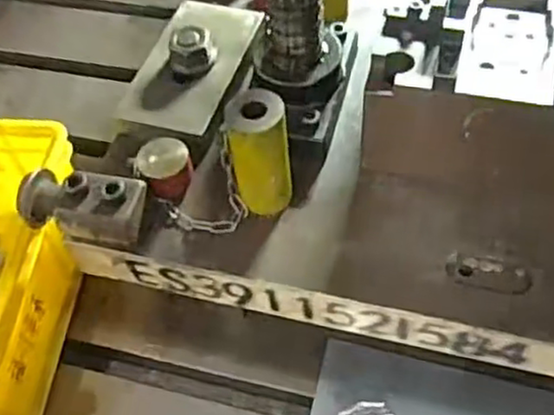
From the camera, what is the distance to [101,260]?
538mm

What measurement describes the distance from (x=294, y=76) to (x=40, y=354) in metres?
0.32

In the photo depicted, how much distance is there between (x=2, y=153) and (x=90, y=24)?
0.30 m

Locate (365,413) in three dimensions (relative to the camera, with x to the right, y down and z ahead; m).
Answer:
(0.070, 0.163, 0.548)

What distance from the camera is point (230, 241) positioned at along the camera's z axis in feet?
1.68

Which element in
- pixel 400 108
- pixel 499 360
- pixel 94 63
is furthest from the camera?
pixel 94 63

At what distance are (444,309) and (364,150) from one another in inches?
5.46

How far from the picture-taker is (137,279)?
54.2cm

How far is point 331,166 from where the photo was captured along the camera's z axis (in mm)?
551

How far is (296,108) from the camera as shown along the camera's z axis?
553 mm

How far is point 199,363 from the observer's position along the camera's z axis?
0.62 metres

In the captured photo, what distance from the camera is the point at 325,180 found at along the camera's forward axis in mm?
543

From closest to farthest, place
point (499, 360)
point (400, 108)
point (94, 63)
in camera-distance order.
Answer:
point (499, 360) < point (400, 108) < point (94, 63)

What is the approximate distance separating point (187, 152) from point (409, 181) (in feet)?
0.56

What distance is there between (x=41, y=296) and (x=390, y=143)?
0.32 meters

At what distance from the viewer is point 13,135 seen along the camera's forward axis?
621mm

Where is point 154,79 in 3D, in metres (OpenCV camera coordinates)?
(-0.103, -0.108, 0.582)

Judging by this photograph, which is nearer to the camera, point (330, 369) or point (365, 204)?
point (365, 204)

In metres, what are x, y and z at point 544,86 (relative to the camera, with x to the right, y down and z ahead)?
(0.177, -0.080, 0.461)

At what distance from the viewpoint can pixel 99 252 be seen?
53.4 cm

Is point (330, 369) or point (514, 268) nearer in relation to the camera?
point (514, 268)

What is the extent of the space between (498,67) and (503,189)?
0.10m
